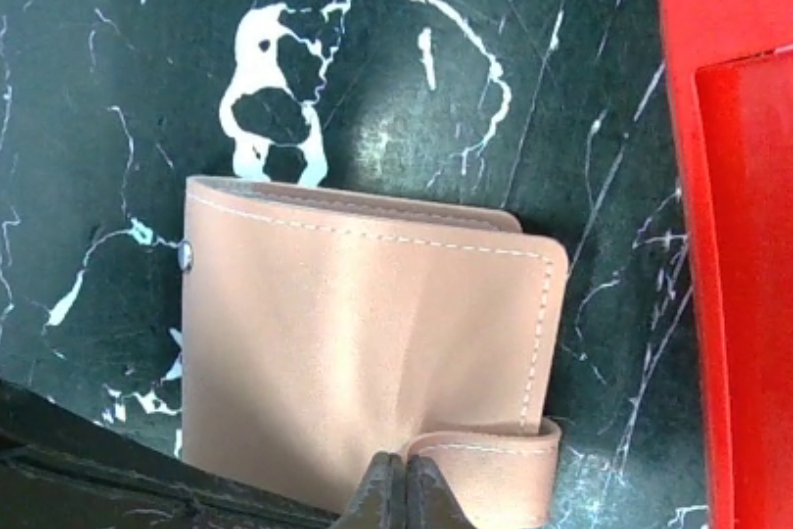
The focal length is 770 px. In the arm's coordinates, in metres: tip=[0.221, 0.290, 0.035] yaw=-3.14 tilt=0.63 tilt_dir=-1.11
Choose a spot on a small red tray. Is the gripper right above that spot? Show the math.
Small red tray: pixel (776, 8)
Where the gripper would land: (445, 430)
Gap right in the image ≈ 0.054 m
Gap up in the image ≈ 0.079 m
Image right, in the arm's axes = (cos(yaw), sin(yaw)) = (cos(-3.14), sin(-3.14)) = (-1.000, -0.002)
Image up, in the arm's axes = (-sin(yaw), cos(yaw)) = (0.002, -1.000)
Move = gap right × image right + gap up × image up = 0.054 × (-1.000, -0.002) + 0.079 × (0.002, -1.000) = (-0.054, -0.079) m
New position = tip + move = (0.221, 0.290) + (-0.054, -0.079) = (0.167, 0.211) m
Distance to move = √((-0.054)² + (-0.079)²) = 0.096 m
Lined up (within 0.02 m)? 0.096 ≥ 0.02, so no
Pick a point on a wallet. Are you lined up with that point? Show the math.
Wallet: pixel (359, 326)
Where the gripper would land: (445, 430)
Gap right in the image ≈ -0.013 m
Gap up in the image ≈ 0.028 m
Image right, in the arm's axes = (cos(yaw), sin(yaw)) = (cos(-3.14), sin(-3.14)) = (-1.000, -0.002)
Image up, in the arm's axes = (-sin(yaw), cos(yaw)) = (0.002, -1.000)
Move = gap right × image right + gap up × image up = -0.013 × (-1.000, -0.002) + 0.028 × (0.002, -1.000) = (0.013, -0.028) m
New position = tip + move = (0.221, 0.290) + (0.013, -0.028) = (0.234, 0.262) m
Distance to move = √(0.013² + (-0.028)²) = 0.031 m
Lined up (within 0.02 m)? 0.031 ≥ 0.02, so no
